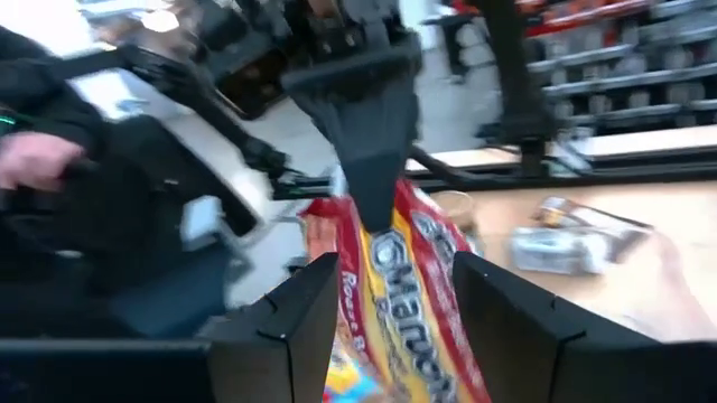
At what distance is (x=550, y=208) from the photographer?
0.53m

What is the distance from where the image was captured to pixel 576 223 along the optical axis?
1.614ft

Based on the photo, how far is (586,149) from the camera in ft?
2.13

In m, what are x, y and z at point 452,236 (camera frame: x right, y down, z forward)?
(0.042, 0.015, 0.165)

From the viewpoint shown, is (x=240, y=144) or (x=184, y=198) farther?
(x=184, y=198)

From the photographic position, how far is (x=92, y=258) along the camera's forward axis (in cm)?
112.5

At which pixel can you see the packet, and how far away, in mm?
(409, 326), 155 mm

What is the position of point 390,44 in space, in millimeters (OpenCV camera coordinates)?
(13, -69, 157)

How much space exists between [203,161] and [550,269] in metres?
1.28

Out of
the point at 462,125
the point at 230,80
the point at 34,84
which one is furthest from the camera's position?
the point at 462,125

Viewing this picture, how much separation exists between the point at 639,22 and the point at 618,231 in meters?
1.78

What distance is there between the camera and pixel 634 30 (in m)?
1.70

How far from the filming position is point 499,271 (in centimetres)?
8.9

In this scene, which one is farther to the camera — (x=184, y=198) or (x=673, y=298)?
(x=184, y=198)

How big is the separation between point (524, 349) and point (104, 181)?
1.39 m

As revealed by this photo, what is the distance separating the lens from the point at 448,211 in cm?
46.0

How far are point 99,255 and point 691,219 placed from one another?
1.44 meters

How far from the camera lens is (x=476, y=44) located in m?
2.50
